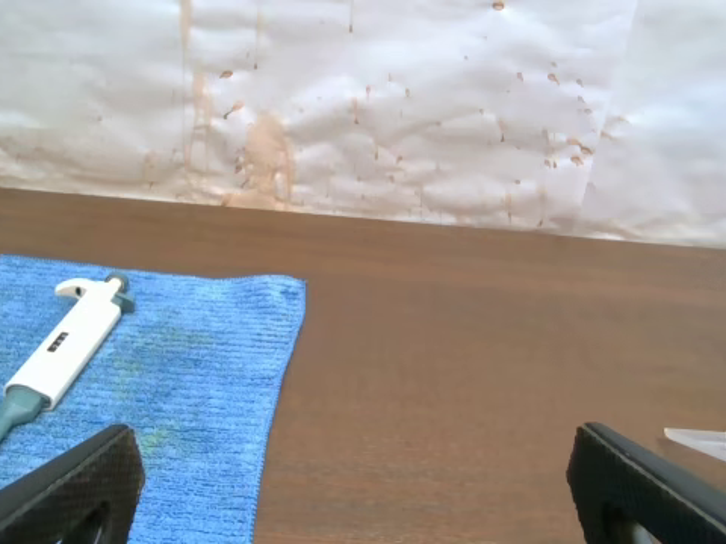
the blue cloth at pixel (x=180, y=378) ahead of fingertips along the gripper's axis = 189 mm
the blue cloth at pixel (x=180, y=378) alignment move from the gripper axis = Left: 123 mm, then down: 139 mm
